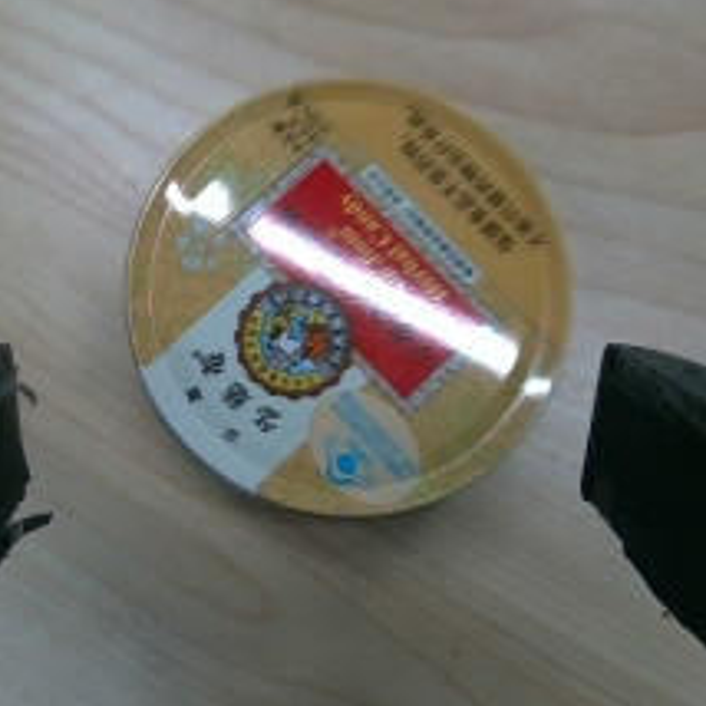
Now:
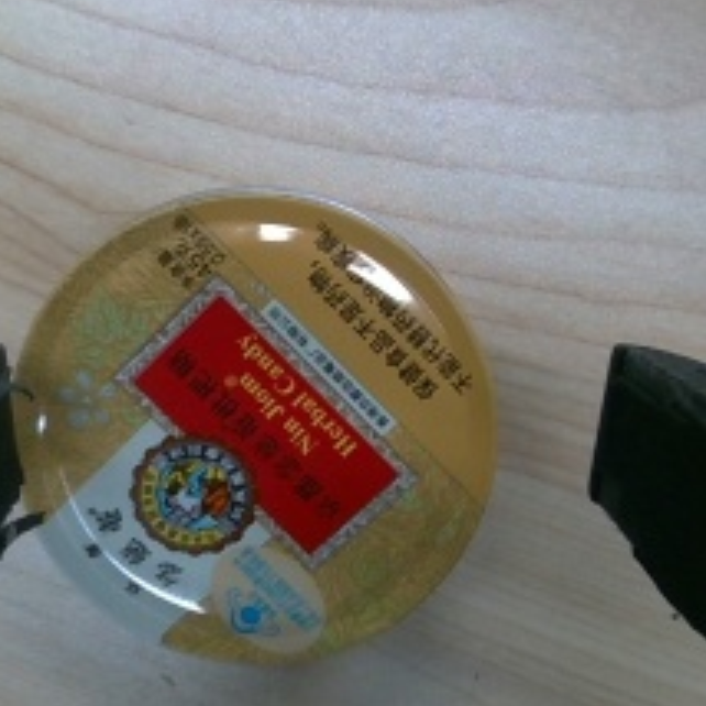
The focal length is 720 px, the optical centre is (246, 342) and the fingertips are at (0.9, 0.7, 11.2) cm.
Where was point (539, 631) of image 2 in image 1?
[520, 608]
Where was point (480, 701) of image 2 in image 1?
[457, 683]
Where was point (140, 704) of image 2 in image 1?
[100, 646]
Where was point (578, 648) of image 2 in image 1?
[560, 633]
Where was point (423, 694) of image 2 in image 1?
[401, 669]
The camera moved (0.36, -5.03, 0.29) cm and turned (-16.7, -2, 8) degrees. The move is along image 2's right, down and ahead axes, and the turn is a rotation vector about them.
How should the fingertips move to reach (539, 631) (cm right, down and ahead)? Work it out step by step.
Same point in image 1: (520, 608)
Lens distortion: small
Without the rotation = (520, 608) rotated by (16.7, 2, -8) degrees = (552, 350)
Disparity in y = 350 - 631 = -281 px
Pixels from centre = 350 - 342 = 8 px
Depth = (focal length * move down - pixels from centre * move ahead) / disparity = (720 * (-5.03) - 8 * 0.29) / (-281) = (-3621.6 - 2.32) / (-281) = -3623.92 / (-281) = 12.9 cm
Right of the camera = (x - centre x) * depth / focal length = (539 - 246) * 12.9 / 720 = 5.2 cm
Down from the camera = (y - centre y) * depth / focal length = (631 - 342) * 12.9 / 720 = 5.2 cm
Offset = (right, down, depth) - fingertips = (5.2, 5.2, 12.9) - (0.9, 0.7, 11.2) = (4.3, 4.5, 1.7) cm
Would closing now pinch that exact spot? no
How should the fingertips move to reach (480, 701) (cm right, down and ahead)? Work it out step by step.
Same point in image 1: (457, 683)
Lens distortion: small
Without the rotation = (457, 683) rotated by (16.7, 2, -8) degrees = (495, 423)
Disparity in y = 423 - 701 = -278 px
Pixels from centre = 423 - 342 = 81 px
Depth = (focal length * move down - pixels from centre * move ahead) / disparity = (720 * (-5.03) - 81 * 0.29) / (-278) = (-3621.6 - 23.49) / (-278) = -3645.09 / (-278) = 13.1 cm
Right of the camera = (x - centre x) * depth / focal length = (480 - 246) * 13.1 / 720 = 4.3 cm
Down from the camera = (y - centre y) * depth / focal length = (701 - 342) * 13.1 / 720 = 6.5 cm
Offset = (right, down, depth) - fingertips = (4.3, 6.5, 13.1) - (0.9, 0.7, 11.2) = (3.4, 5.8, 1.9) cm
Would closing now pinch that exact spot? no
